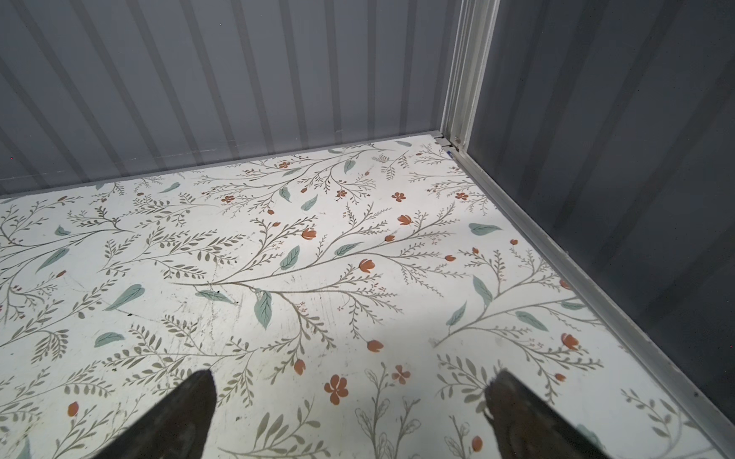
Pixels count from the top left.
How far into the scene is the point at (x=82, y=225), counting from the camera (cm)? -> Approx. 31.3 cm
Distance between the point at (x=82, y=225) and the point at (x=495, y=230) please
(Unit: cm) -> Approx. 46.8 cm
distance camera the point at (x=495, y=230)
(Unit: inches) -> Approx. 11.9 in
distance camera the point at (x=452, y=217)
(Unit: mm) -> Approx. 316 mm
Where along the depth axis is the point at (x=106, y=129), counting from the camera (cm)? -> Approx. 37.5 cm
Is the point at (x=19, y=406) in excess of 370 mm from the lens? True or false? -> False
